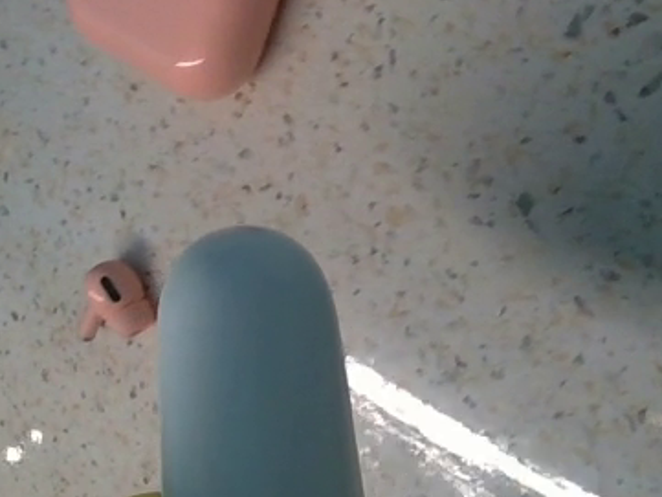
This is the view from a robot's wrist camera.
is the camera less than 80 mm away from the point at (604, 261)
no
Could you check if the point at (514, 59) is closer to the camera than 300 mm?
yes
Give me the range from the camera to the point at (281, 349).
75 mm
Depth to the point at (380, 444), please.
161 mm
